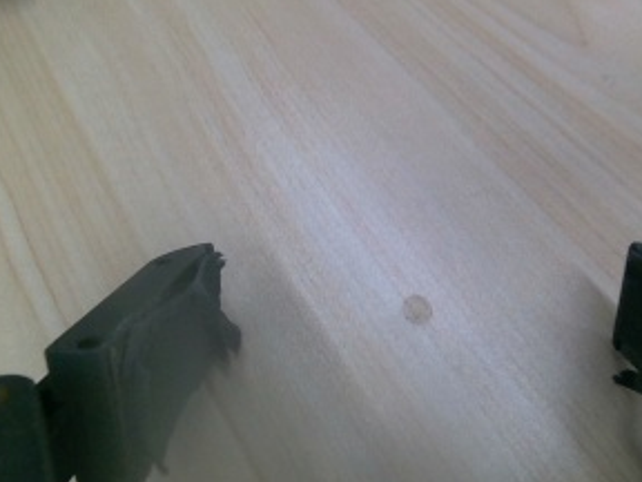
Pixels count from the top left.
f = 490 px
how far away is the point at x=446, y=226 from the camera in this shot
It's about 0.110 metres away.

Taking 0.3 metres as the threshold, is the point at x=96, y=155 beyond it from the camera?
Nope.

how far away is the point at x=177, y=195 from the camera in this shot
Its depth is about 0.122 metres.

